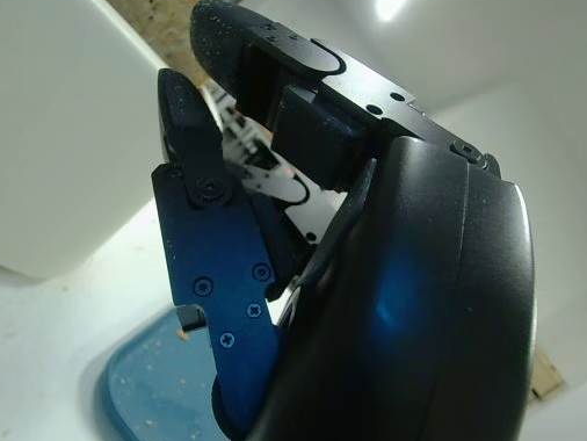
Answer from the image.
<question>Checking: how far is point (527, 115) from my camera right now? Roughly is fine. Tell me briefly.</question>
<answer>About 102 inches.</answer>
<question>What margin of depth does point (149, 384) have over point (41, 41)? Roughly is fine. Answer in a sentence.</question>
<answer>Point (149, 384) sits 3 inches further back.</answer>
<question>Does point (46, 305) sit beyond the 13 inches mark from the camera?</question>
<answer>No.</answer>
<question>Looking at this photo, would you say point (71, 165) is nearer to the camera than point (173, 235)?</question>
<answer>No.</answer>
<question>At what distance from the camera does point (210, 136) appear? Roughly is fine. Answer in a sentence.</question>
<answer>The camera is 4 inches from point (210, 136).</answer>
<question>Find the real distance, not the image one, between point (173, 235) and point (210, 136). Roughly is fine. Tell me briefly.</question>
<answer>1 inch or so.</answer>
